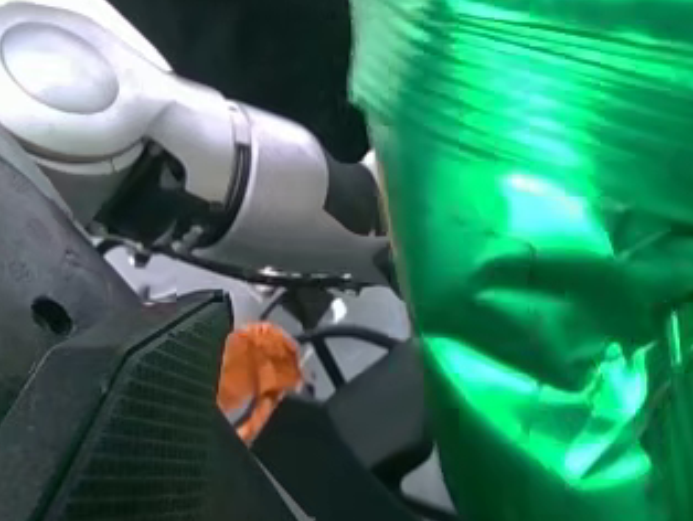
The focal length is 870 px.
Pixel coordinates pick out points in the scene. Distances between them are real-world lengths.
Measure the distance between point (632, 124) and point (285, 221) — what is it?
0.30 m

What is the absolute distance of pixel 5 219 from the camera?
0.770 ft

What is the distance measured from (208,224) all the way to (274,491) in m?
0.12

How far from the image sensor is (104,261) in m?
0.26

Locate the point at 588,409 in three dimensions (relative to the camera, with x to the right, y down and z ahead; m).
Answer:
(0.020, 0.012, 0.069)

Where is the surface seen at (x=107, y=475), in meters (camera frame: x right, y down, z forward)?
(-0.019, 0.017, 0.072)

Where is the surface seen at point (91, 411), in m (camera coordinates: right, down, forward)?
(-0.021, 0.013, 0.075)

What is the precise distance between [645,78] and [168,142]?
27.5cm

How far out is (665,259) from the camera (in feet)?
0.21

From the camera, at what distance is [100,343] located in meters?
0.09

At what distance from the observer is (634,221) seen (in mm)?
65

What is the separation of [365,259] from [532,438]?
32.1 centimetres

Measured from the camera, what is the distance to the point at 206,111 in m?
0.34

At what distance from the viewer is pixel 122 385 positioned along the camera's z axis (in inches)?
3.07

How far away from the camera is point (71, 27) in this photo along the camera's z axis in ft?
1.03

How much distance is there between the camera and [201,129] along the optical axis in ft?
1.09
